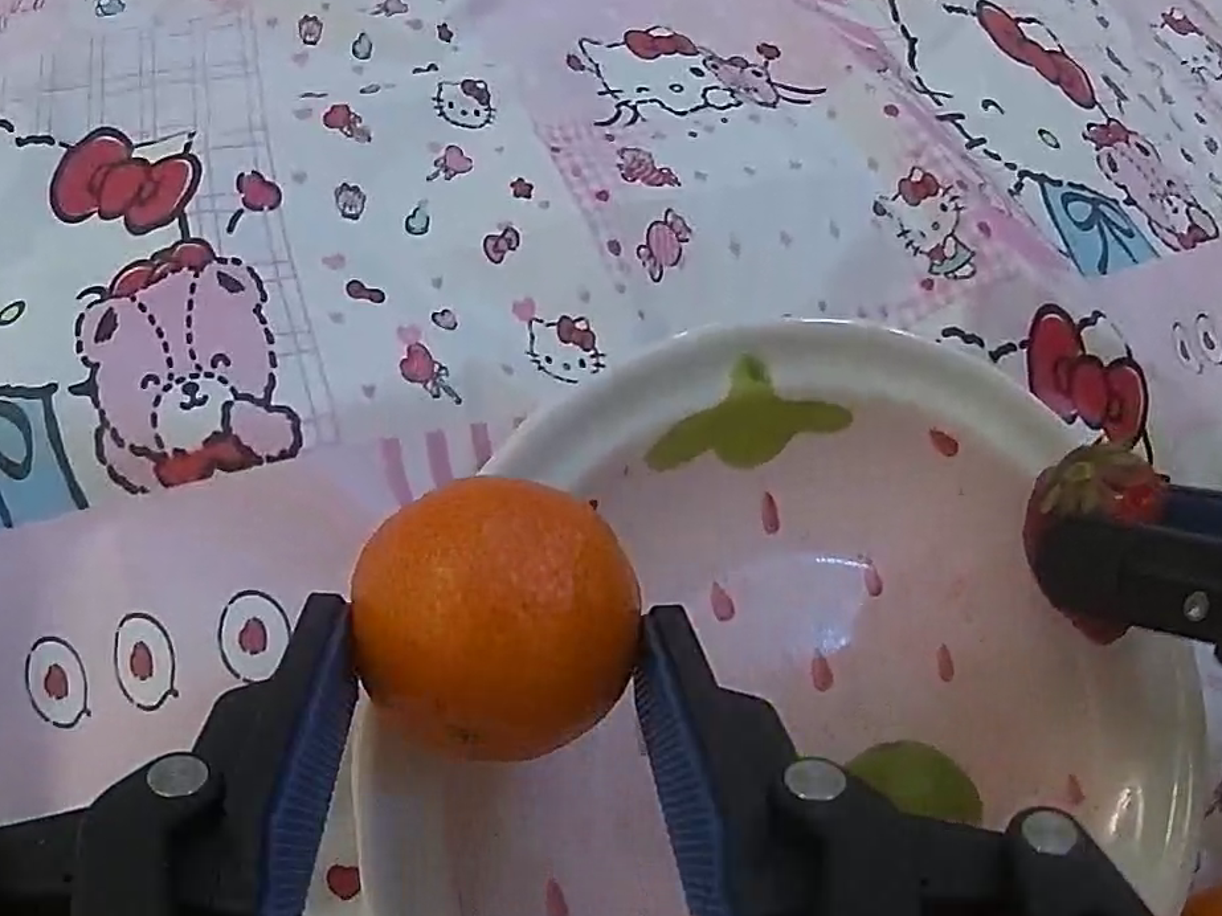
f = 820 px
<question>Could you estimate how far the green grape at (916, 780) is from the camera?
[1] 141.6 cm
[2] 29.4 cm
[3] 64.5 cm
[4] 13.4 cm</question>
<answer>4</answer>
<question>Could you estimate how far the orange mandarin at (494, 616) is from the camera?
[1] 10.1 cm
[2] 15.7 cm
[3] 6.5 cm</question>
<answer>1</answer>
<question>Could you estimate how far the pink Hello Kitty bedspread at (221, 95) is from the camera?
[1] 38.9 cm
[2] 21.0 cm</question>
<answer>2</answer>
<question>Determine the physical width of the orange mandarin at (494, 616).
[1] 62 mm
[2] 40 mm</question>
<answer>2</answer>
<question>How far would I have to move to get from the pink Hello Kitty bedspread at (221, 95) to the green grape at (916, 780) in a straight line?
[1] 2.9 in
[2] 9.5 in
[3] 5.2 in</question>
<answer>2</answer>
